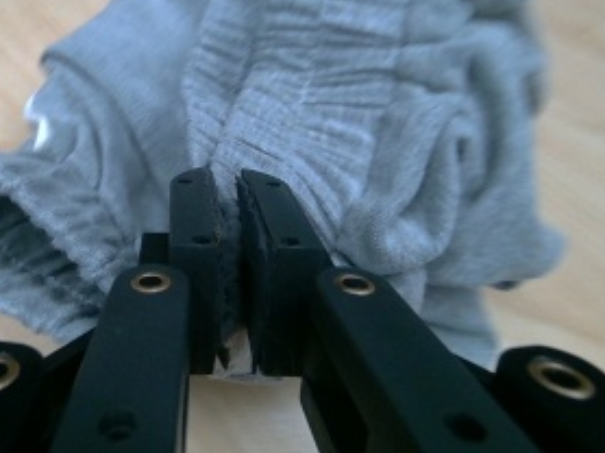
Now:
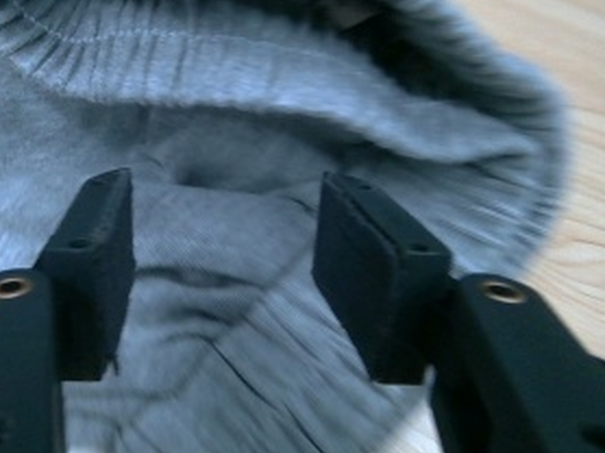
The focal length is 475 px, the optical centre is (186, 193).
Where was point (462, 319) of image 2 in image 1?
on the gripper
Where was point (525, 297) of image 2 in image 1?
on the gripper
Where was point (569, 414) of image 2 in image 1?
on the gripper
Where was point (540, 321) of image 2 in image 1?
on the gripper
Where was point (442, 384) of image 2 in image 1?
on the gripper
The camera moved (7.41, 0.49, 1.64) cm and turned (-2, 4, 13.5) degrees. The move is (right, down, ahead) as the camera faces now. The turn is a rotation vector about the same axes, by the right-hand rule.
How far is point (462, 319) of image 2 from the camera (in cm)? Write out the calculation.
Match in image 1: it moves with the camera, so can't triangulate
Depth ≈ 6.5 cm
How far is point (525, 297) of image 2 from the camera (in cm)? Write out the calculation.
Match in image 1: it moves with the camera, so can't triangulate
Depth ≈ 6.6 cm
